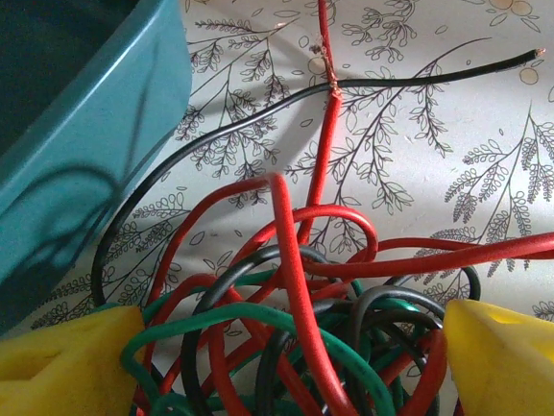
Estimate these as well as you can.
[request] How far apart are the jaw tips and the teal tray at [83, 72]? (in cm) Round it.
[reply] Approximately 7 centimeters
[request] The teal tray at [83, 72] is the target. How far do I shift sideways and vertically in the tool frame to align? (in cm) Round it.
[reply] Left 4 centimeters and up 6 centimeters
